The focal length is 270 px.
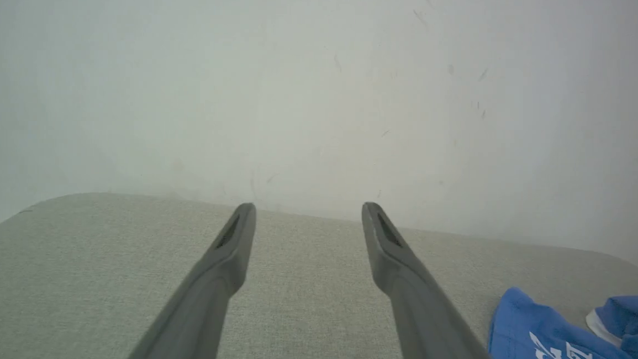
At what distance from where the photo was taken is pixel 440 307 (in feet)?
0.202

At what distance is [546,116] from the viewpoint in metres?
0.523

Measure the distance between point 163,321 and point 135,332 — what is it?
0.654 feet

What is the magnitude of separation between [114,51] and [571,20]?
0.777 m

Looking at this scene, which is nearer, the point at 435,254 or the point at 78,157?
the point at 435,254

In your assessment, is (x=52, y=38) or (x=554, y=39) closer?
(x=52, y=38)

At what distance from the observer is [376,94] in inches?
18.91

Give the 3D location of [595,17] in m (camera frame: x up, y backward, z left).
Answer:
(0.289, -0.448, -0.492)

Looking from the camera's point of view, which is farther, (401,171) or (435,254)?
(401,171)

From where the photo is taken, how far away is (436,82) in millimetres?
478

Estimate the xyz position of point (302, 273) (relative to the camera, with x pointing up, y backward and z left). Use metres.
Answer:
(-0.101, -0.296, 0.018)

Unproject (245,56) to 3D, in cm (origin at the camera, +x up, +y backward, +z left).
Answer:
(20.1, -43.8, 12.1)

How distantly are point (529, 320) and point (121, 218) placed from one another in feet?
1.547

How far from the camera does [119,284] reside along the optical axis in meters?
0.243

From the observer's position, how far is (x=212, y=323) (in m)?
0.069

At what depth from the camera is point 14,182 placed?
0.504 m

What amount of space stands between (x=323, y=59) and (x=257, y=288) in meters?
0.362

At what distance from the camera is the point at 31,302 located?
212mm

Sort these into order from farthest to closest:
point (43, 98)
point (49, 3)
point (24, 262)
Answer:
point (43, 98) → point (49, 3) → point (24, 262)

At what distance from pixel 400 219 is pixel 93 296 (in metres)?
0.534

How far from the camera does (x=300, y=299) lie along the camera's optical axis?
0.858 feet

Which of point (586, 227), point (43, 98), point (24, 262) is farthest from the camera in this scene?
point (586, 227)

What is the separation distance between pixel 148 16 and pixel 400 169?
508 millimetres
